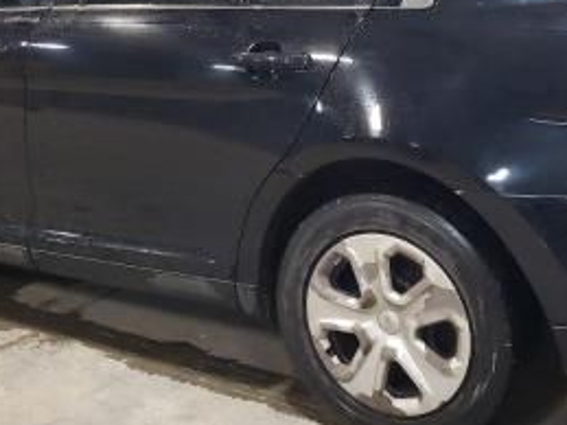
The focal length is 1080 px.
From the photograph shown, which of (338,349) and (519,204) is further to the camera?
(338,349)

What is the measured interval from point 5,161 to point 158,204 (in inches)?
24.2

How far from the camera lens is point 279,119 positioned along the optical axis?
108 inches

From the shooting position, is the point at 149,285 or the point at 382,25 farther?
the point at 149,285

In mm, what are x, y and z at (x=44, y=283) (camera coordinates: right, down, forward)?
(-885, 261, 4095)

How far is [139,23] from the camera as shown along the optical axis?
3.04 m

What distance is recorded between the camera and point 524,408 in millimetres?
3010

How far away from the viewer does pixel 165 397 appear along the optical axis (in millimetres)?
3189

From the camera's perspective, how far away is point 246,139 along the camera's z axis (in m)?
2.83

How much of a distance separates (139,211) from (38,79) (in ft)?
1.68

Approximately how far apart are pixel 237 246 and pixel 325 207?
12.7 inches

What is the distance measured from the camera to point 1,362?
346 cm

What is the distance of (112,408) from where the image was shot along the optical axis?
123 inches

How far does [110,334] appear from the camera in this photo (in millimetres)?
3643

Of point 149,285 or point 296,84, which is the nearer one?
point 296,84

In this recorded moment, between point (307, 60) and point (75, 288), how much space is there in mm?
1716

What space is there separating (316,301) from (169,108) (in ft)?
2.18

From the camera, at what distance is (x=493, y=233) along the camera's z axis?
2551 mm

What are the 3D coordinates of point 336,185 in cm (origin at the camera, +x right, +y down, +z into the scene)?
(14, -7, 278)

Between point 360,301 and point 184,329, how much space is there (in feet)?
3.51

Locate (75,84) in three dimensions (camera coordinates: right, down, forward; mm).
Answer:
(-604, -374, 3157)
